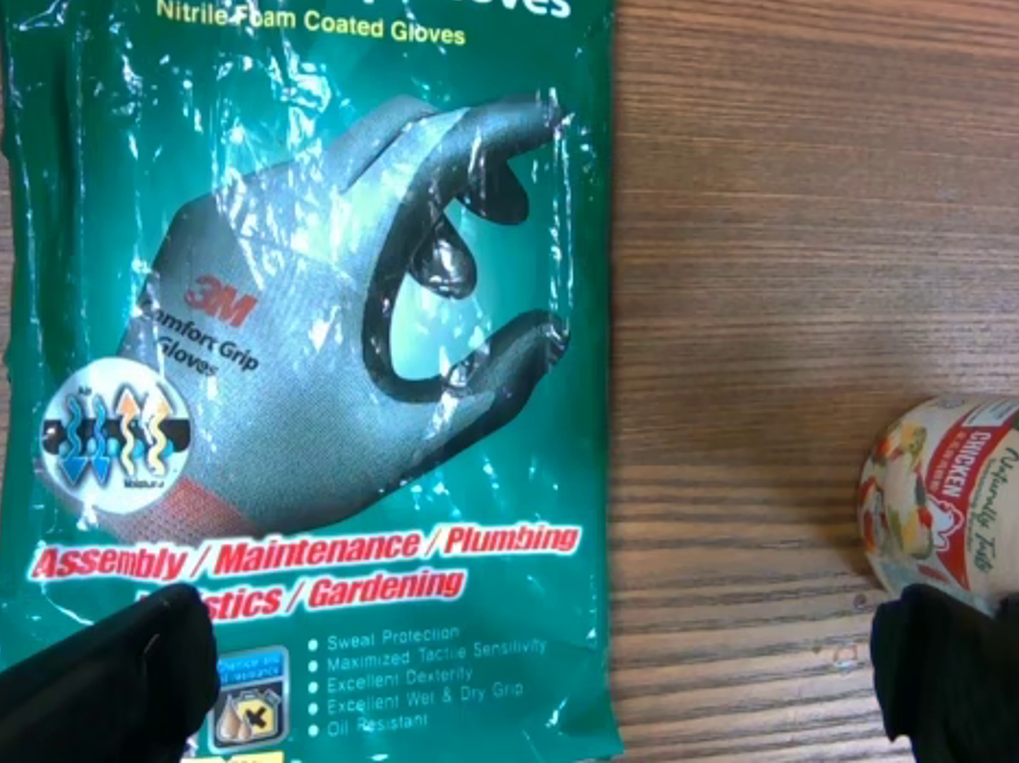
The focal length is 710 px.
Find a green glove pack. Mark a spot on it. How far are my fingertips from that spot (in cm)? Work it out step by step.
Where the fingertips would meet: at (548, 622), depth ≈ 9.5 cm
Green glove pack: at (307, 147), depth ≈ 15.3 cm
Ahead = object depth - fingertip depth = 15.3 - 9.5 = 5.8 cm
Right of the fingertips ≈ -5.3 cm
Down from the fingertips ≈ -8.2 cm
Distance = √(ahead² + right² + down²) = √(5.8² + (-5.3)² + (-8.2)²) = 11.4 cm
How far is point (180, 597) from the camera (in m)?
0.089
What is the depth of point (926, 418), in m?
0.195
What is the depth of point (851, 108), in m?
0.205
